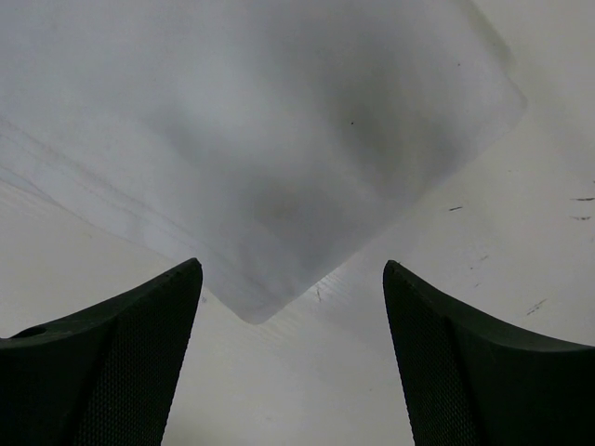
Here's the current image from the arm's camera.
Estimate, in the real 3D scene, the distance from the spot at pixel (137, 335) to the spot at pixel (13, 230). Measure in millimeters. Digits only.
150

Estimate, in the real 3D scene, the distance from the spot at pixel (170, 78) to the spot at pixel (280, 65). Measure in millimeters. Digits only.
48

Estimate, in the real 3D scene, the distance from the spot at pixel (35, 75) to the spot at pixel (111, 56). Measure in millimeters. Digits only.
33

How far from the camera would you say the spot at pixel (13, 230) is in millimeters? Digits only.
190

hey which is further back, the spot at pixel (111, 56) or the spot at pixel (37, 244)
spot at pixel (37, 244)

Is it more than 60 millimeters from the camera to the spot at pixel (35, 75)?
Yes.

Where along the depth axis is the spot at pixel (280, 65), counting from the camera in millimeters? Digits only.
160

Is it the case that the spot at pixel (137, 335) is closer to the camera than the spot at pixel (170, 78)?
Yes.

